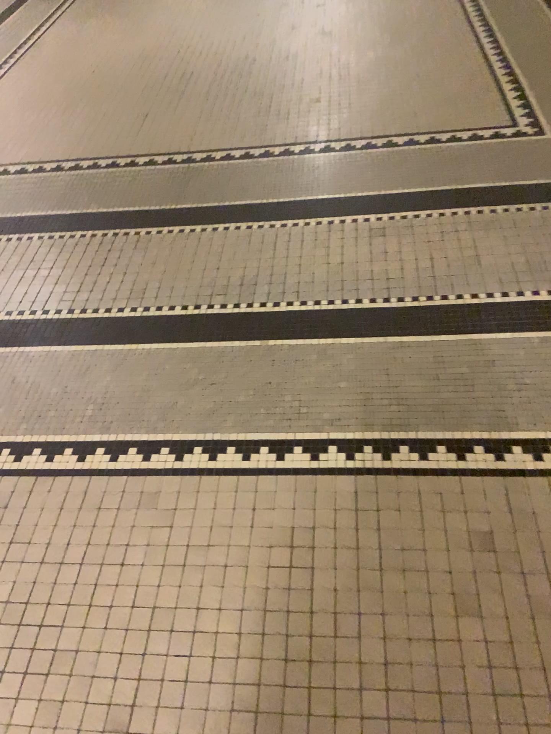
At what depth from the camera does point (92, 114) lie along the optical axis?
2.95 m

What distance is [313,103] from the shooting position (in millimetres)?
2760

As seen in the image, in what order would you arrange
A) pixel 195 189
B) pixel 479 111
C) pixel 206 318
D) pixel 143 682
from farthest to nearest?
pixel 479 111, pixel 195 189, pixel 206 318, pixel 143 682

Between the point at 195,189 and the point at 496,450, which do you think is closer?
the point at 496,450

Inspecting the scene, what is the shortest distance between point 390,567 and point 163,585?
45cm

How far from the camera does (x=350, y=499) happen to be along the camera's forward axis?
131 centimetres

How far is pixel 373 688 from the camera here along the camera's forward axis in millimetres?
1045

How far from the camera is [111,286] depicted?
1.95 metres

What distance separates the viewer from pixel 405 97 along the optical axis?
268 cm

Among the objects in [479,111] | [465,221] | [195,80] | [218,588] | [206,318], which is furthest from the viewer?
[195,80]

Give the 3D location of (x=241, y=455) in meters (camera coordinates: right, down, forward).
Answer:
(-0.08, 0.22, 1.42)

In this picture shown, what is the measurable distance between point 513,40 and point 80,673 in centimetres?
322

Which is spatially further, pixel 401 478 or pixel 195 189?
pixel 195 189

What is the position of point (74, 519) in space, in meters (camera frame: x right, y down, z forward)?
(-0.44, 0.36, 1.35)

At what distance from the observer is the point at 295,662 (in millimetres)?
1090

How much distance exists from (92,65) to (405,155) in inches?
82.5

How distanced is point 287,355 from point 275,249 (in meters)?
0.49

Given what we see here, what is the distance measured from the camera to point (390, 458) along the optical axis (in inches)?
53.7

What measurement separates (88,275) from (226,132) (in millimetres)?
1038

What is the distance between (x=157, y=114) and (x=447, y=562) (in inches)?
96.6

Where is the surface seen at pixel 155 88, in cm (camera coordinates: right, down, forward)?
(-61, -138, 312)

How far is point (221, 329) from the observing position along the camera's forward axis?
5.73 feet
